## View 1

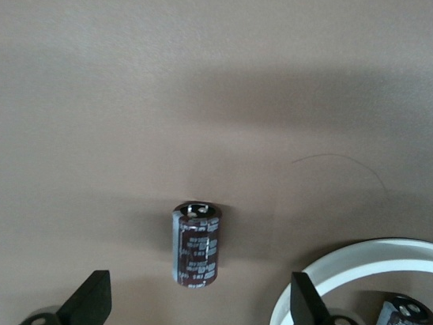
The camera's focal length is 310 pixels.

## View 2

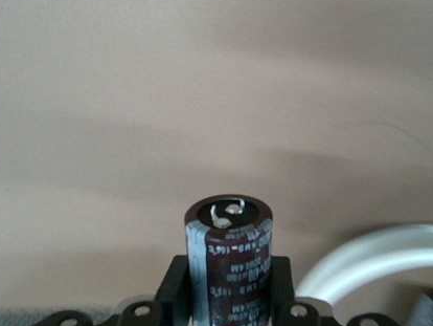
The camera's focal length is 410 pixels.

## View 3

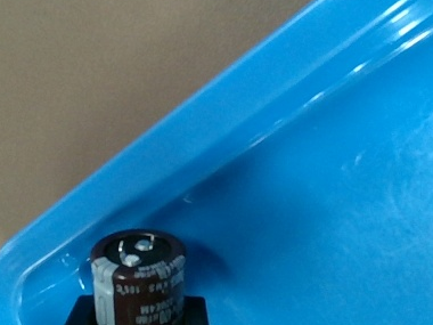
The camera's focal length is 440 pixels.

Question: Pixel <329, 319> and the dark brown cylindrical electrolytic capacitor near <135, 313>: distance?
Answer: 7.0 cm

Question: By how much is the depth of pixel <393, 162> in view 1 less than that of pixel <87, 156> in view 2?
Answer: 5.4 cm

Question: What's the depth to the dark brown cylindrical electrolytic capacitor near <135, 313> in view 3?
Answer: 12.8 cm

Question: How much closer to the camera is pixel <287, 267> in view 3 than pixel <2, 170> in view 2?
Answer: 9.8 cm

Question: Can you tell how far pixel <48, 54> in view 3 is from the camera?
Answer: 15.5 cm

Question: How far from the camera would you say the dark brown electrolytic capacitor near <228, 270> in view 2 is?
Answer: 13.3 cm

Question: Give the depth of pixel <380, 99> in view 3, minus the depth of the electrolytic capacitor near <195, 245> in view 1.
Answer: -4.5 cm

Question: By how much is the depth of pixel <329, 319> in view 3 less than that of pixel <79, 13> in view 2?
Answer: 5.0 cm

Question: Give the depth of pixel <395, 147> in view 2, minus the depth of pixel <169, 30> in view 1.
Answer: 3.0 cm

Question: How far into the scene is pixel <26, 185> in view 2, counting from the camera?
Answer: 25.4 cm

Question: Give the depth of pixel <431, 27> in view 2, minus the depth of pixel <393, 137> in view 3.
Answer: 4.4 cm

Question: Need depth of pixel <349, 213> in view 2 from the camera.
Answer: 22.5 cm

